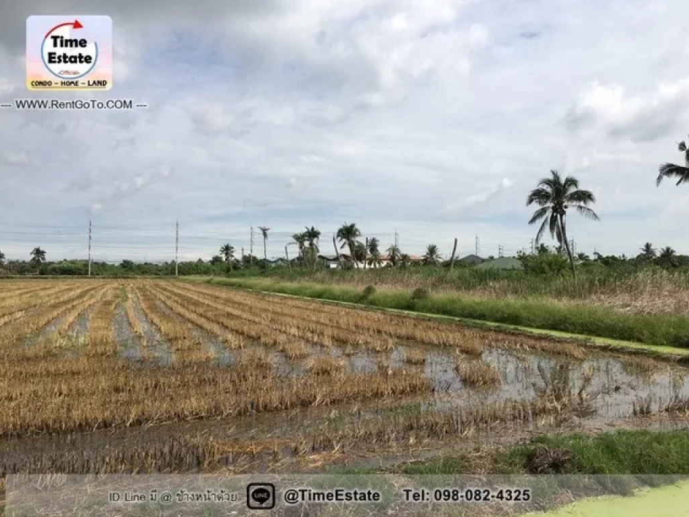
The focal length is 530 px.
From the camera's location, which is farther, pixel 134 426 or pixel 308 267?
pixel 308 267

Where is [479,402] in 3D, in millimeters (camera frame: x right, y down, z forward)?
(1899, 2034, 7472)

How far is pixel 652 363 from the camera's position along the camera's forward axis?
1019 centimetres

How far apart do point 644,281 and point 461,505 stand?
14874 mm

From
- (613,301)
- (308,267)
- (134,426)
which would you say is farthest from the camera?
(308,267)

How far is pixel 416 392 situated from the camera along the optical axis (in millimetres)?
8178

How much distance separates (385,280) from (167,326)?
16258mm

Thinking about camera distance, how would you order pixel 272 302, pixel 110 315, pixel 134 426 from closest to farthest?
pixel 134 426 → pixel 110 315 → pixel 272 302

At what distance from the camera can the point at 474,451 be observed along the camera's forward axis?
513 centimetres

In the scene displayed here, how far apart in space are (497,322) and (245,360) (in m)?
9.85

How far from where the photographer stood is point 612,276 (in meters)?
17.8

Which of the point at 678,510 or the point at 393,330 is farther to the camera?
the point at 393,330

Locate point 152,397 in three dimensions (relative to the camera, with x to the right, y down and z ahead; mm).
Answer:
(-2689, 1944, 7415)

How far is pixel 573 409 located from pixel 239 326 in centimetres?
1103

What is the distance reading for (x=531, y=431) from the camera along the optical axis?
601cm

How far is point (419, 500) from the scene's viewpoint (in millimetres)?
4112

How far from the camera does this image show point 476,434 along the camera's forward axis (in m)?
5.90

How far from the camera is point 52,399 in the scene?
23.4 ft

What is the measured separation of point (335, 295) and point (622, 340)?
18.3m

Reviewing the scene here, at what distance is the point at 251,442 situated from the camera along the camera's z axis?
5.61m

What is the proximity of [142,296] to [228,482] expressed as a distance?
94.2 feet

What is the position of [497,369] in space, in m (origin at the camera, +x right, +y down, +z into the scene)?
(2.84, 2.05, 9.79)

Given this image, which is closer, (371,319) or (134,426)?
(134,426)
